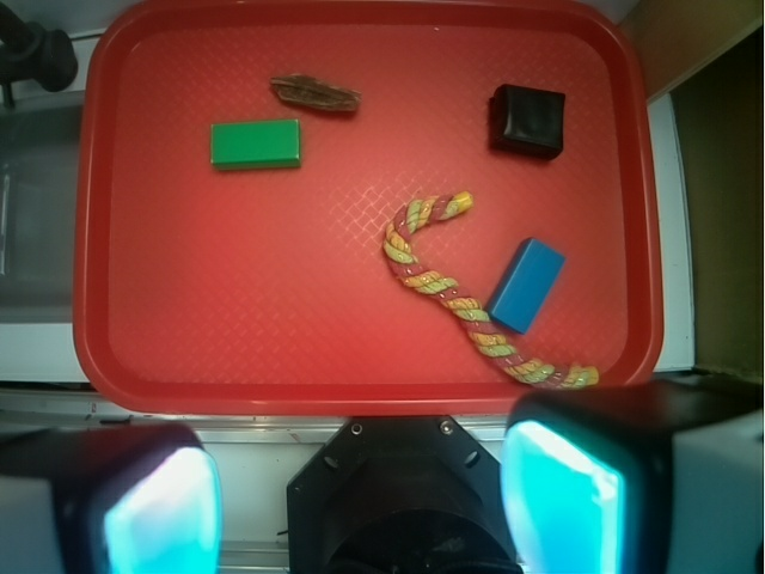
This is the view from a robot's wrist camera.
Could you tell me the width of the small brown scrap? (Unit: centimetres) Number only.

2.1

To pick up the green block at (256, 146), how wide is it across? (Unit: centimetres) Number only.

3.2

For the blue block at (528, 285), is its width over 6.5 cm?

no

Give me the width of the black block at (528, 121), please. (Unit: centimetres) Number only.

4.9

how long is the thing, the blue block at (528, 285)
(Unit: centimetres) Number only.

6.1

